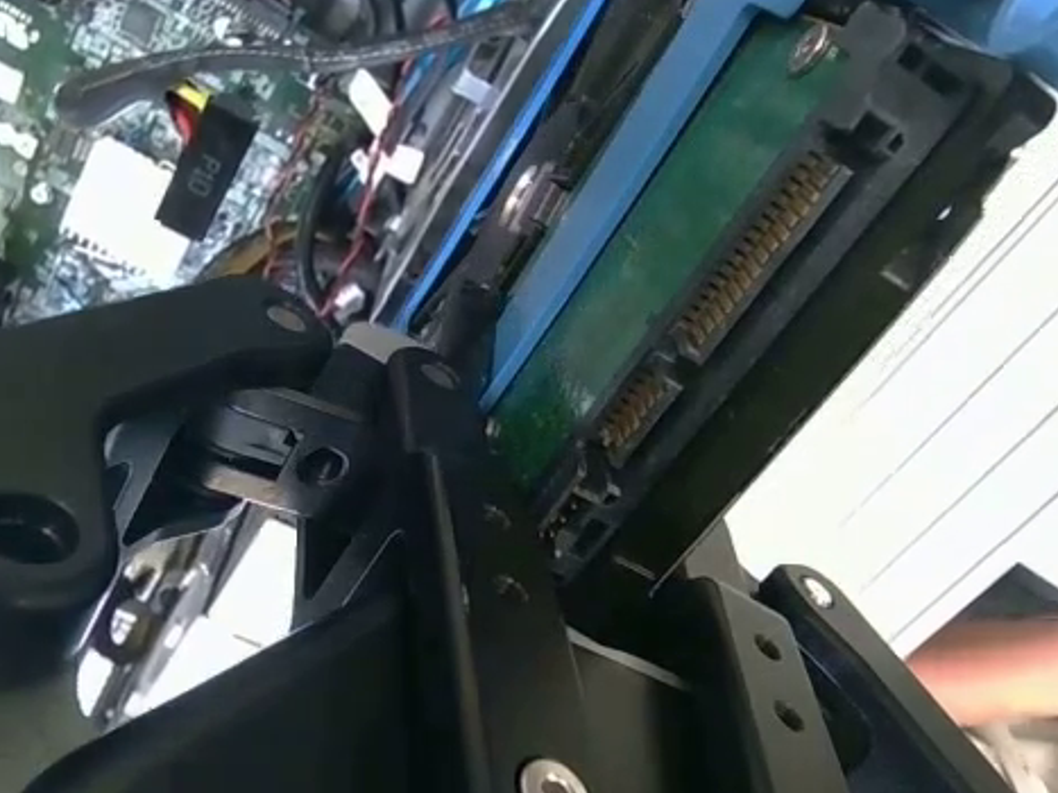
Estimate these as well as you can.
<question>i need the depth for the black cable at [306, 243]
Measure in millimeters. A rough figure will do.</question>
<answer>293mm.</answer>
